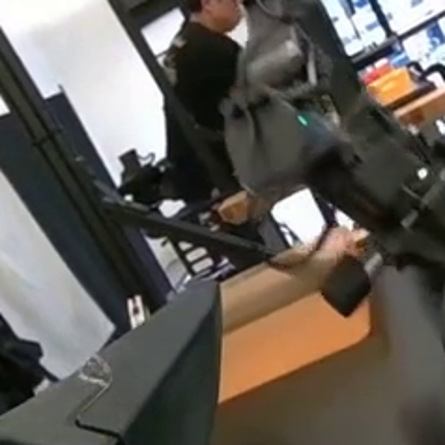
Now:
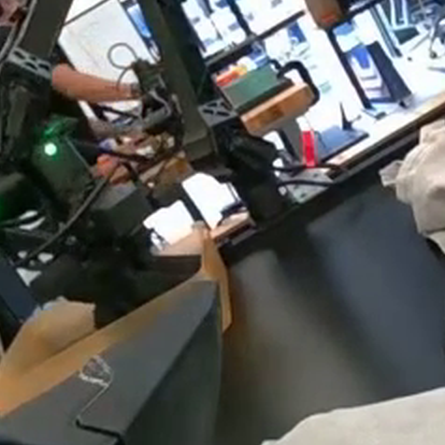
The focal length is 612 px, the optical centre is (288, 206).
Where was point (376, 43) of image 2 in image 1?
out of view
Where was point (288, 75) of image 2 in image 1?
[431, 78]
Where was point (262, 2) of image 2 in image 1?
[402, 2]
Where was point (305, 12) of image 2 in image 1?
out of view
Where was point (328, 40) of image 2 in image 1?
out of view
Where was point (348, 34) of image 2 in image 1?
out of view
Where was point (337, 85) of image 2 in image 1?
out of view
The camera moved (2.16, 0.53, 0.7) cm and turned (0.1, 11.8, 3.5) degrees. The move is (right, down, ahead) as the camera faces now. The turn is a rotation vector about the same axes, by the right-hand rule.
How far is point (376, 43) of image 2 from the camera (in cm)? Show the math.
Same point in image 1: out of view, so can't triangulate
Depth: about 419.3 cm
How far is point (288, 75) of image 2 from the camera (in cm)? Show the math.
Same point in image 1: (431, 78)
Lens distortion: small
With the camera's turn undone = (431, 78) rotated by (-0.1, -11.8, -3.5) degrees = (295, 78)
Parallax in x = 295 - 288 = 7 px, too small to triangulate
Depth: about 191.5 cm
